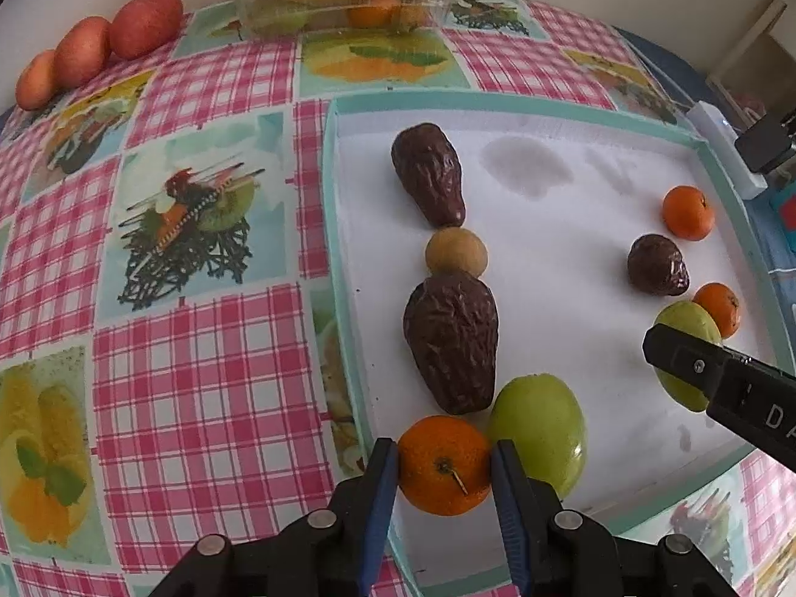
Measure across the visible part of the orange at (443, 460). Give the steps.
Physical size ≈ 3.5 cm
Opposite edges: (442, 415), (445, 515)
Size in the image = √((445 − 442)² + (515 − 415)²) = 100 px
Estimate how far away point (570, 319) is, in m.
0.181
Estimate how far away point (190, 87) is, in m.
0.174
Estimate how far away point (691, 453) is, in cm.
18.1
